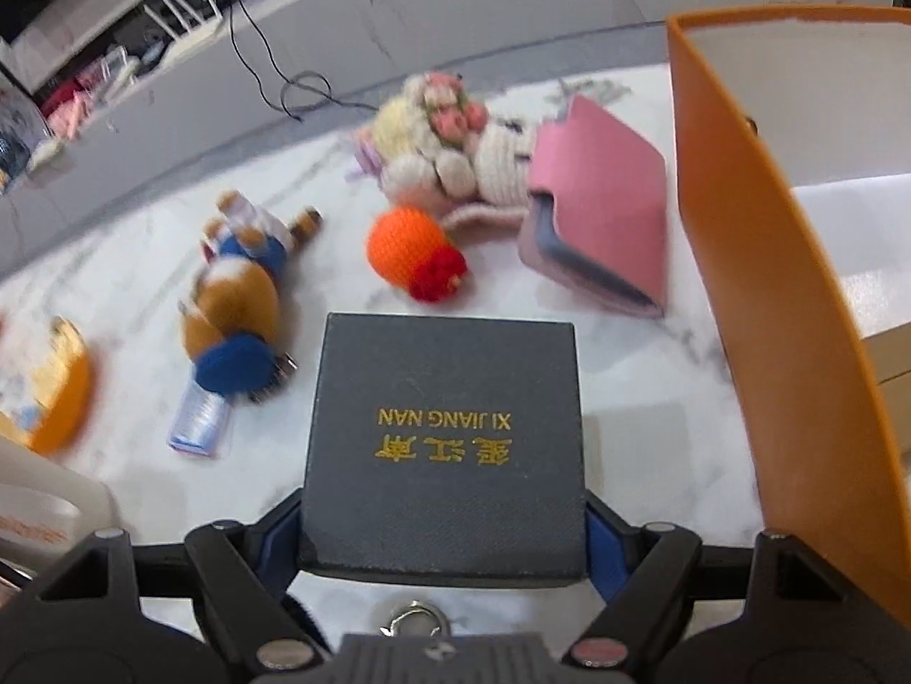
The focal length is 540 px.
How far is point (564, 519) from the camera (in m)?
0.113
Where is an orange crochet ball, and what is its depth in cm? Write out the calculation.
Position in the image: (404, 244)
Edges: (372, 225), (460, 284)
Span in pixels = √((460 − 372)² + (284 − 225)²) = 106 px
True span ≈ 5.4 cm
Depth = focal length × true span / span in pixels = 540 × 5.4 / 106 = 27.5 cm
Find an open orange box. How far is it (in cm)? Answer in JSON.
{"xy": [776, 247], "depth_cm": 12.7}
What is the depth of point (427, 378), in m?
0.127
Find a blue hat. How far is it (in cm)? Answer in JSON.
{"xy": [235, 365], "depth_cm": 26.7}
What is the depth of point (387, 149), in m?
0.272
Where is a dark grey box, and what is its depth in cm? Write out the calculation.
Position in the image: (447, 433)
Edges: (308, 445), (583, 457)
Span in pixels = √((583 − 308)² + (457 − 445)²) = 275 px
True span ≈ 6.3 cm
Depth = focal length × true span / span in pixels = 540 × 6.3 / 275 = 12.4 cm
